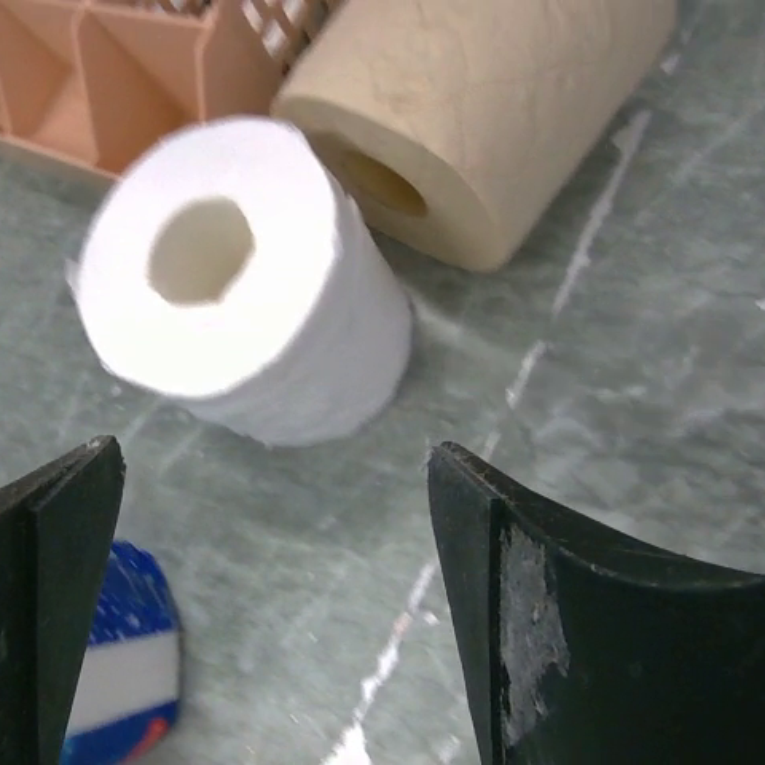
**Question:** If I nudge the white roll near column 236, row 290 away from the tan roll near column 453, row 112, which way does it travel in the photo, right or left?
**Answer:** left

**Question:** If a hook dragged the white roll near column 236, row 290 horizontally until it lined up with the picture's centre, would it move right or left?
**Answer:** right

